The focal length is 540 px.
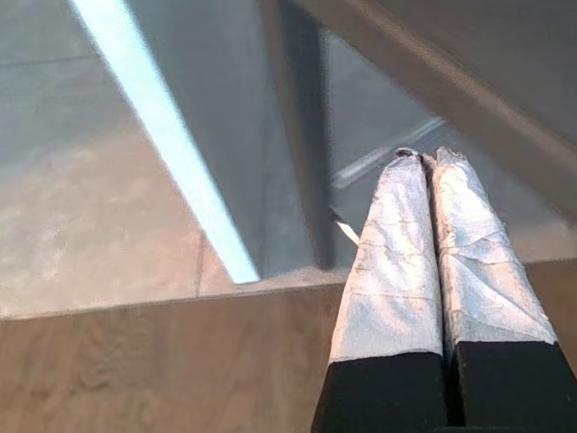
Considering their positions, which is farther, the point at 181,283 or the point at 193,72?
the point at 181,283

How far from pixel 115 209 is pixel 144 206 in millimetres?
50

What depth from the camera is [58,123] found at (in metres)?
1.158

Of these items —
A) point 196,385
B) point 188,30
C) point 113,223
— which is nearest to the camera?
point 188,30

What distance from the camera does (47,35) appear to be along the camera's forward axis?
1.329 meters

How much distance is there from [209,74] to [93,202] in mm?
446

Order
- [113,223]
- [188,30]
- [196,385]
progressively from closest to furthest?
1. [188,30]
2. [196,385]
3. [113,223]

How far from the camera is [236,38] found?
862 millimetres

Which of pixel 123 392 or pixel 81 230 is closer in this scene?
pixel 123 392

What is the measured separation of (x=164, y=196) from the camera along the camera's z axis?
101.2 cm

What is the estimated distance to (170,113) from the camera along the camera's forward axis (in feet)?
1.841

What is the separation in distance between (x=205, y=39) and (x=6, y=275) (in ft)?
1.821

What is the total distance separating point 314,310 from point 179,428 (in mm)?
247

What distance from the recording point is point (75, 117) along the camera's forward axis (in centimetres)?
116.1

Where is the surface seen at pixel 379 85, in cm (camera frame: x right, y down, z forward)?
(19.1, -27.2, 109.4)

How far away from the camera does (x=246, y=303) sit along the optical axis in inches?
34.20

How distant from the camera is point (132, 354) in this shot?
855 millimetres

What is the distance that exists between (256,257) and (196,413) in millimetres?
238

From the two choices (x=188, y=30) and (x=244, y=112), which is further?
(x=244, y=112)

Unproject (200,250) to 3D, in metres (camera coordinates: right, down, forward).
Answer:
(-0.141, 0.057, 0.937)

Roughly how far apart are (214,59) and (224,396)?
467 mm

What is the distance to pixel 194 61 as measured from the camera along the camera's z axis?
62.8 cm

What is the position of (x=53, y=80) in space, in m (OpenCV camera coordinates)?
(-0.495, -0.293, 1.238)
